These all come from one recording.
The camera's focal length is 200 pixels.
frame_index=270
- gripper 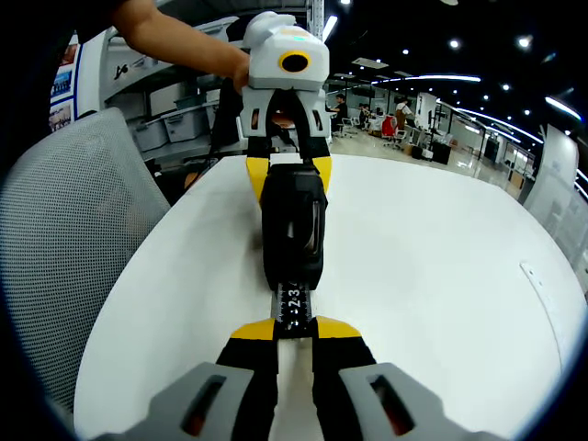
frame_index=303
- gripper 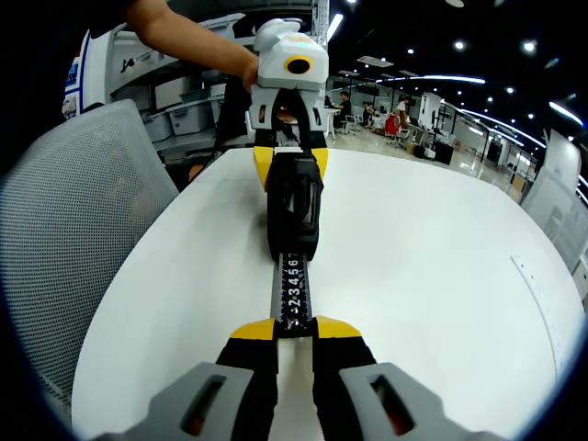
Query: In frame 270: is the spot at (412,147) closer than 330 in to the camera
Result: Yes.
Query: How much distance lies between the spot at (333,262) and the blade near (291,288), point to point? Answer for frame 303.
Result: Approx. 2.3 in.
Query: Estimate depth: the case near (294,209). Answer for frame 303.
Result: Approx. 6.1 in.
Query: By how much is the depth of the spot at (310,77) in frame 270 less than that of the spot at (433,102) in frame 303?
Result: 138.1 in.
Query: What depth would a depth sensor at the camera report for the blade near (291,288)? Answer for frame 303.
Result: Approx. 5.5 in.
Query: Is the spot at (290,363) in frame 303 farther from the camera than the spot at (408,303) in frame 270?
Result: No.
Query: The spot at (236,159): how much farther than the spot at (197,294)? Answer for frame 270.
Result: Approx. 12.4 in.
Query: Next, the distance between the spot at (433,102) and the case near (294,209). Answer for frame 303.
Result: Approx. 247.1 in.
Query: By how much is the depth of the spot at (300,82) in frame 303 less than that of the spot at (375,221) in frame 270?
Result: 3.0 in.
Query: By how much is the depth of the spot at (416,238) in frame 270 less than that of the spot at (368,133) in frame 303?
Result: 172.6 in.
